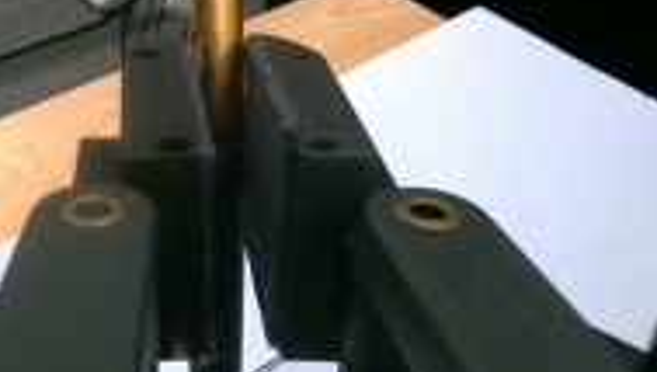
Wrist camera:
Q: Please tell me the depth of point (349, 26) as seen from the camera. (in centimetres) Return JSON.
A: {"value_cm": 54.9}
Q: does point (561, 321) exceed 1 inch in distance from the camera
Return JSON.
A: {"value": true}
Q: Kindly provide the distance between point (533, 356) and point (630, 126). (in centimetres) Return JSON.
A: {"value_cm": 44.2}
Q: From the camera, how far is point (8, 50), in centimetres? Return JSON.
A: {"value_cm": 147.4}
